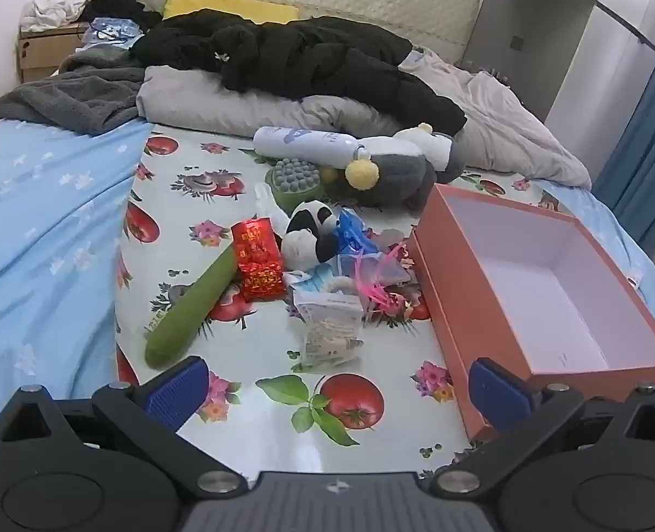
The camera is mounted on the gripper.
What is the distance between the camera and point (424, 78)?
Maybe 122.1 cm.
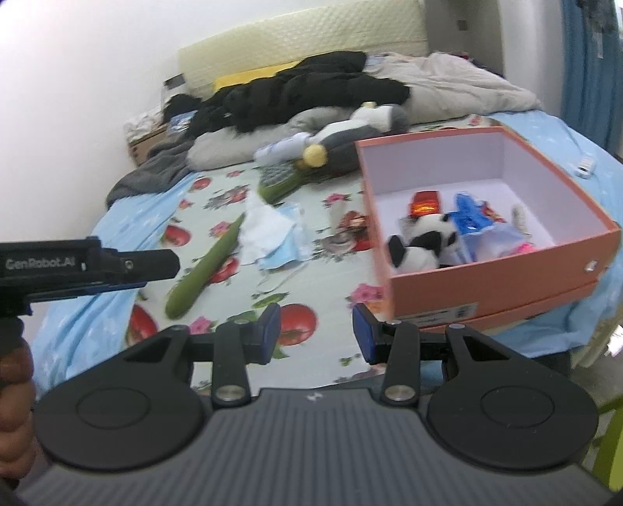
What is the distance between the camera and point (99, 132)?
Maybe 136.3 cm.
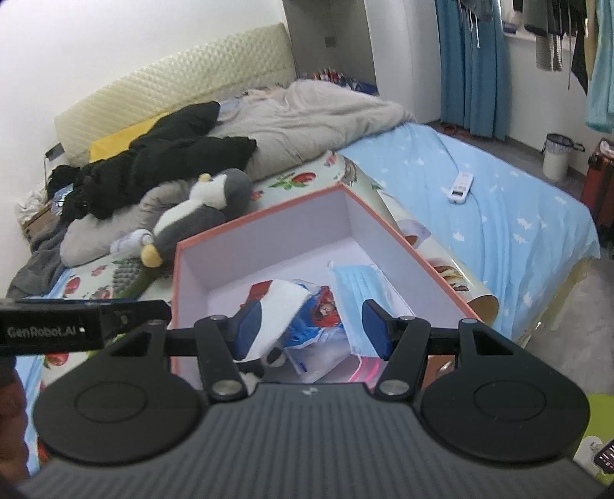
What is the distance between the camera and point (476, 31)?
Maybe 128.2 cm.
